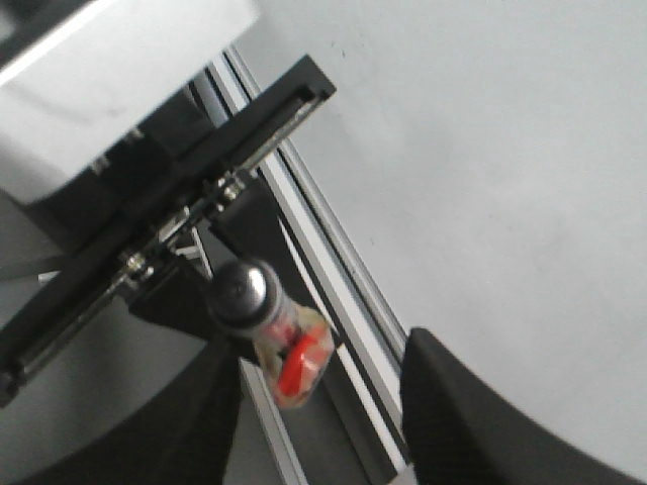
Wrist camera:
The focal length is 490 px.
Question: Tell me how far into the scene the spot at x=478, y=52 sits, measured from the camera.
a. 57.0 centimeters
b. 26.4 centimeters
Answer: b

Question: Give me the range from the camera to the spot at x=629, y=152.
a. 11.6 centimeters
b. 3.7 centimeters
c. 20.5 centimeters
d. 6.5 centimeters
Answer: c

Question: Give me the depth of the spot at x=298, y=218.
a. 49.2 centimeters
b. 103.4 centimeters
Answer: a

